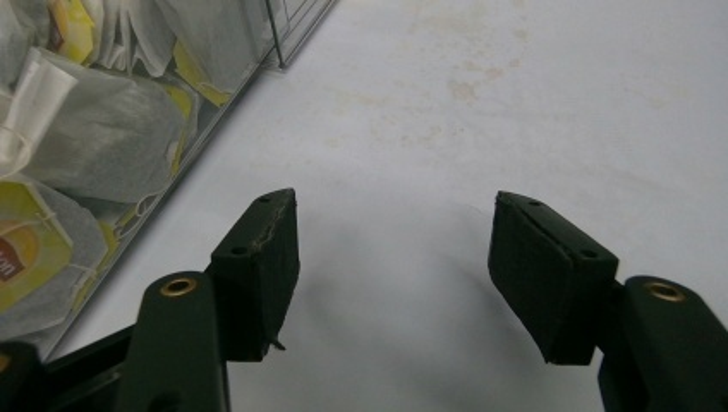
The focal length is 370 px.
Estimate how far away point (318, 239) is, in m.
0.123
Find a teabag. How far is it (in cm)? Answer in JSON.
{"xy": [100, 158], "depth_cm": 10.3}
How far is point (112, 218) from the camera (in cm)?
11.1
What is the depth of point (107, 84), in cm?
10.3
